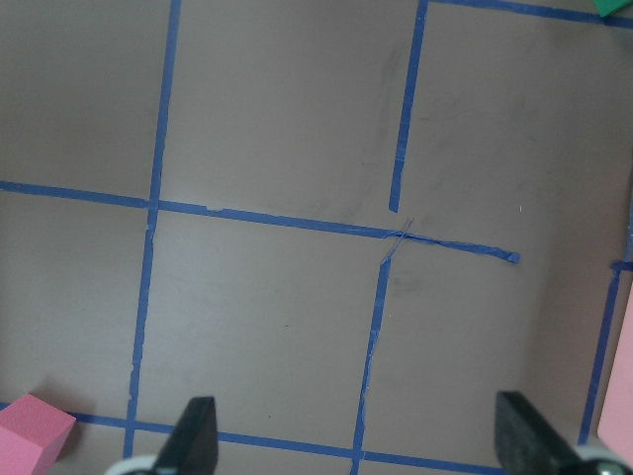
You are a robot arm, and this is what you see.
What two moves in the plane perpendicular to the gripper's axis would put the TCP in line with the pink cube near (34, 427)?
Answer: left 29.4 centimeters, down 15.7 centimeters
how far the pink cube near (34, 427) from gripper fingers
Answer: 42.8 centimeters
